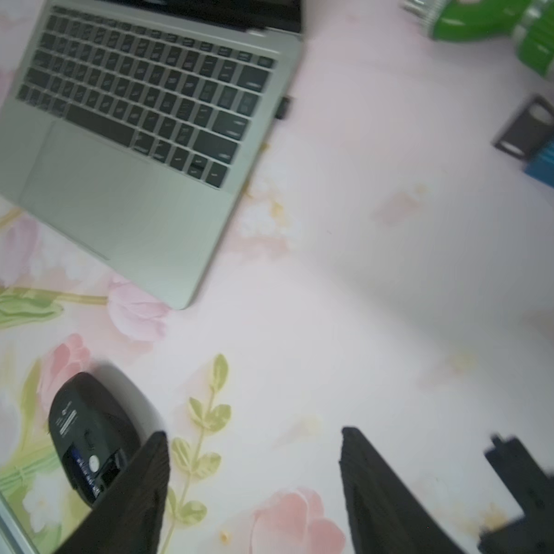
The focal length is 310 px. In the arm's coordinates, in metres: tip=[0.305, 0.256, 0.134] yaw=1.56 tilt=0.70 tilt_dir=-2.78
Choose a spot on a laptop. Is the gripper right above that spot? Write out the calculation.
Laptop: at (141, 106)
Spot straight below the gripper: (308, 383)
Gap right in the image ≈ -0.138 m
Gap up in the image ≈ 0.215 m
Image right, in the arm's axes = (cos(yaw), sin(yaw)) = (cos(1.56), sin(1.56)) = (0.011, 1.000)
Image up, in the arm's axes = (-sin(yaw), cos(yaw)) = (-1.000, 0.011)
Move = gap right × image right + gap up × image up = -0.138 × (0.011, 1.000) + 0.215 × (-1.000, 0.011) = (-0.217, -0.136) m
Goal = tip + move = (0.305, 0.256) + (-0.217, -0.136) = (0.088, 0.120) m
Length of the move = √((-0.217)² + (-0.136)²) = 0.256 m
Lined up (within 0.02 m)? 0.256 ≥ 0.02, so no
